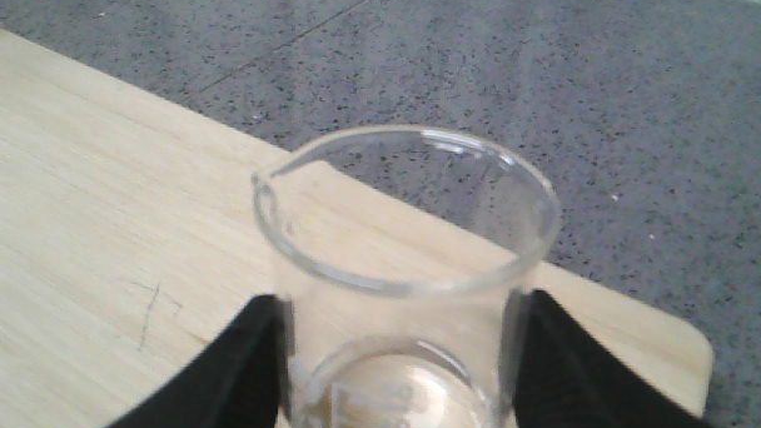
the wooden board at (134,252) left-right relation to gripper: left
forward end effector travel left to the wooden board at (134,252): 5.3 centimeters
